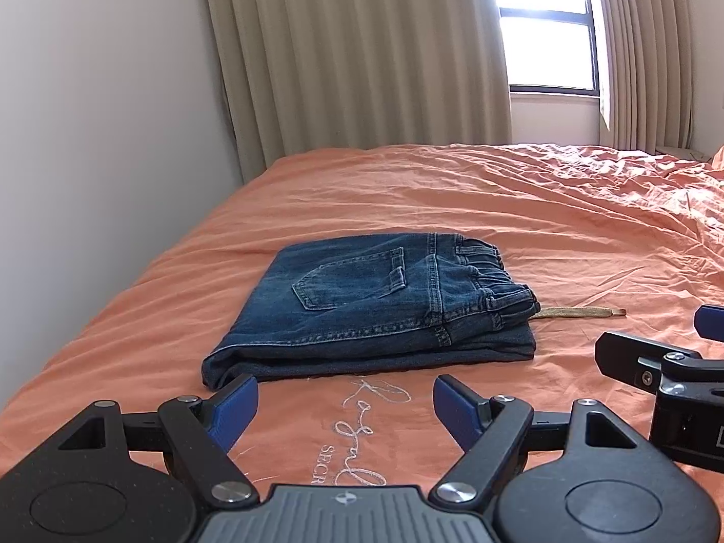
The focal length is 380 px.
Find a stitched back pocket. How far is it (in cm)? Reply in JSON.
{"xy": [330, 285], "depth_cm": 47.3}
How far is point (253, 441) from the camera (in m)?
0.312
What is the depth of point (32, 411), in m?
0.322
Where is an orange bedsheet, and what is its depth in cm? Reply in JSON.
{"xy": [652, 237], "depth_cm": 53.1}
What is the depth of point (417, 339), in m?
0.374
